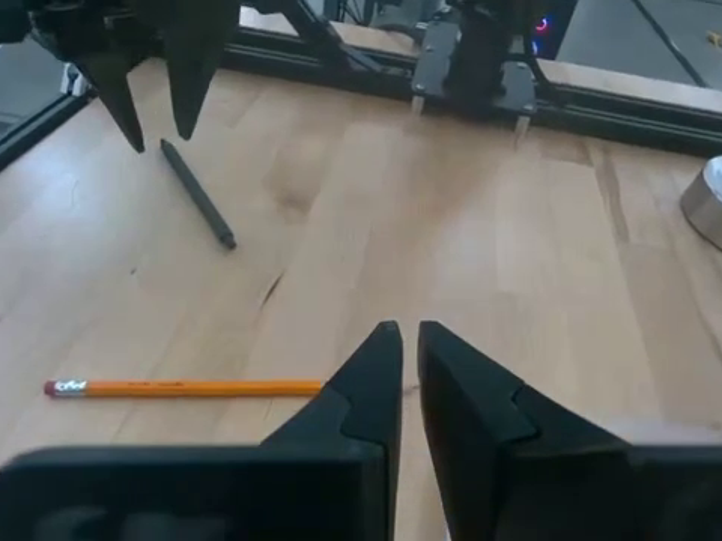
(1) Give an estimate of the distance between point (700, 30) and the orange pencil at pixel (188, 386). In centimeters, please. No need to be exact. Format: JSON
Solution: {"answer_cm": 442}
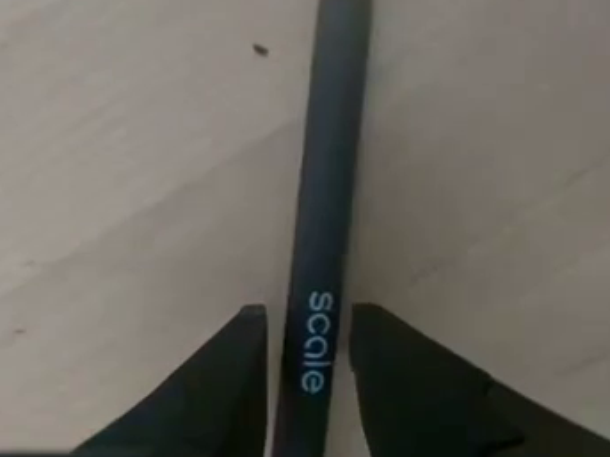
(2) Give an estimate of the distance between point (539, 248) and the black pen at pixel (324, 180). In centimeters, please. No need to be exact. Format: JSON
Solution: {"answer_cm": 4}
